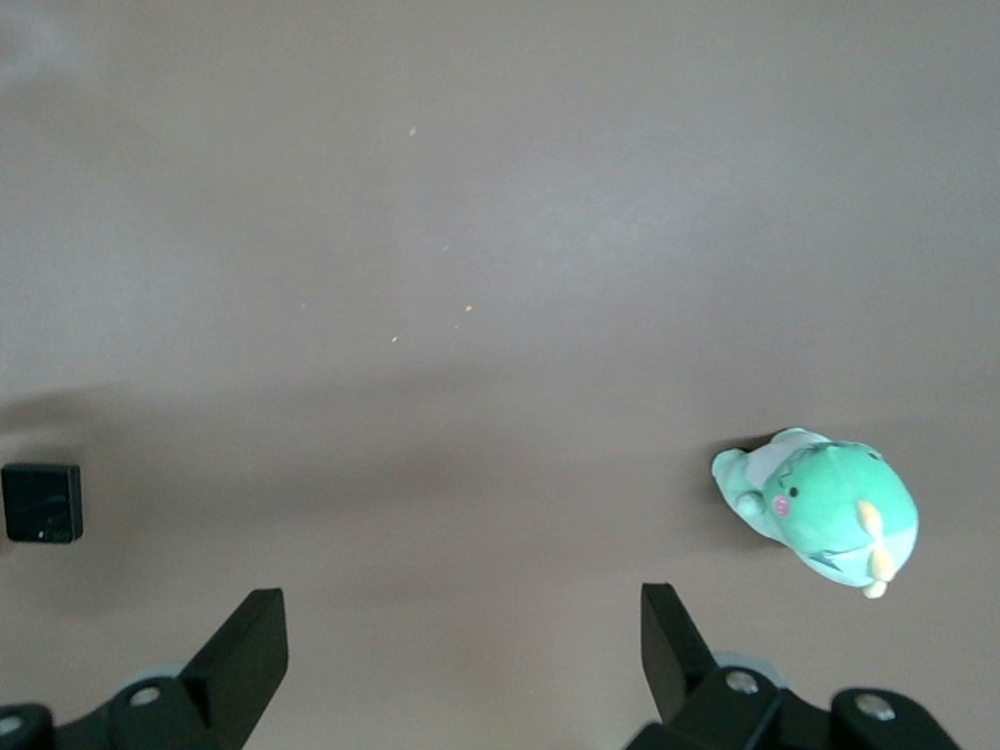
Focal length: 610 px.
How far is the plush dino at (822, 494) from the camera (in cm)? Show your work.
Physical span: about 15.0 cm
Opposite edges: (756, 450), (911, 555)
Span in pixels = sqrt((911 - 756)^2 + (555 - 450)^2) = 187 px
Distance = focal length * physical span / span in pixels = 610 * 15.0 / 187 = 48.9 cm
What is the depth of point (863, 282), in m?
0.59
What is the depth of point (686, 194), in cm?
58.7
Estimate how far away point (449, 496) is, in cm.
63.4
